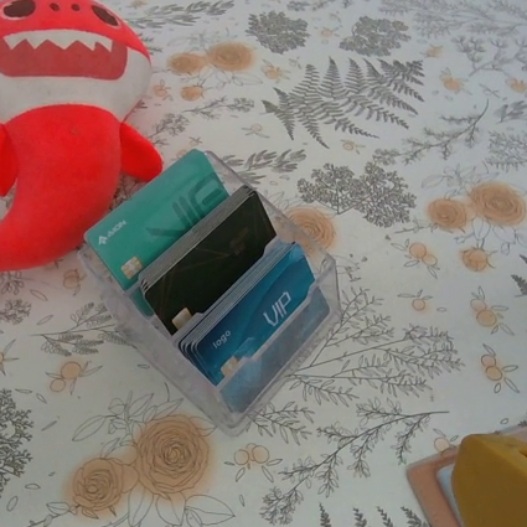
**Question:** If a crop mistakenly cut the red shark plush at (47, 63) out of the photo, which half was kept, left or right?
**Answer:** right

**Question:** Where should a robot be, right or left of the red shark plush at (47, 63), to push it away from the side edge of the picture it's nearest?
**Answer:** left

